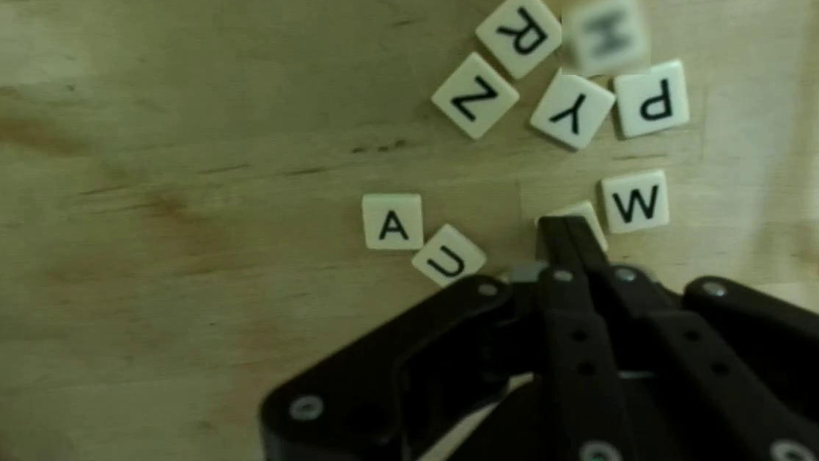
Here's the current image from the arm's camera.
How far should the jaws open to grab the block at (521, 30)?
0.019 metres.
Camera-to-block at (521, 30) range?
0.145 metres.
